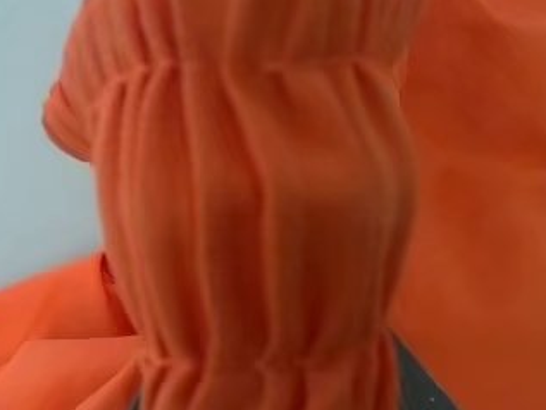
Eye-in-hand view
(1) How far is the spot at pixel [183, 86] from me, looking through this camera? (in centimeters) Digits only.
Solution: 6.6
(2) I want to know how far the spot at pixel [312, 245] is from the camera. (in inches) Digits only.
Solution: 2.6
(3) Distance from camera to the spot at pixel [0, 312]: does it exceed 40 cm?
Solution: no
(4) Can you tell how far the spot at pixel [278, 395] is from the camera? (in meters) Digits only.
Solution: 0.066
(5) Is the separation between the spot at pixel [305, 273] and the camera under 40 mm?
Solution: no
